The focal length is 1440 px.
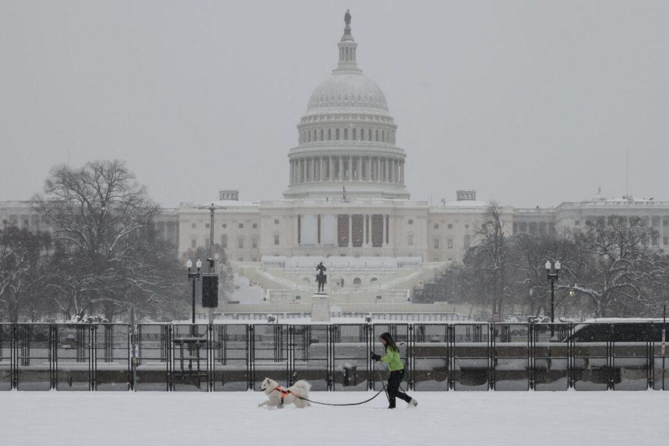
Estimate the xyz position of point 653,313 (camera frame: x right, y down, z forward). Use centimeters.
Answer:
(1577, 448, 7088)

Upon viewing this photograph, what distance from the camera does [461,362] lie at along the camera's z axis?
34406mm

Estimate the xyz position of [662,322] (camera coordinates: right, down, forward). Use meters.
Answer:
(8.24, 2.50, 36.03)

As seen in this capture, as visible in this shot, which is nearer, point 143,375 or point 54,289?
point 143,375

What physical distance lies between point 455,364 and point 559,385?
250 cm

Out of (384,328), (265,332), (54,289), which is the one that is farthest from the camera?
(54,289)

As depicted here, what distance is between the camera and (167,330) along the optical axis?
114 ft

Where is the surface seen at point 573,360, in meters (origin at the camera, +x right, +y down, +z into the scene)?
(5.72, 3.28, 34.28)

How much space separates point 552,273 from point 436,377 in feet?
127

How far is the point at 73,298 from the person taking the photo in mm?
76312

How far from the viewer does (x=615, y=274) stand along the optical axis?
254 ft

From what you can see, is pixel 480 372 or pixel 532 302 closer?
pixel 480 372

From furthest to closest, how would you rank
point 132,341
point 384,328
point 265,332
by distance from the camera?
point 384,328, point 265,332, point 132,341

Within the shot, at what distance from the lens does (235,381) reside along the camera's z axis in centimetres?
3384

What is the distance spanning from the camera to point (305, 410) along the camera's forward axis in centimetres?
2888

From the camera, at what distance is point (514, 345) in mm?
35562

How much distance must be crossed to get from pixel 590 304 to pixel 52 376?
4954cm

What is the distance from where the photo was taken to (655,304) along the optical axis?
242ft

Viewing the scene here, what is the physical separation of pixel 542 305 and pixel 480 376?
4612 centimetres

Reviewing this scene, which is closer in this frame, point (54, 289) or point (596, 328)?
point (596, 328)

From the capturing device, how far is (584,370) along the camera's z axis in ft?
112

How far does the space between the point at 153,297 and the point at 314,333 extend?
1288 inches

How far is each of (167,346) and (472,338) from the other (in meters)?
12.8
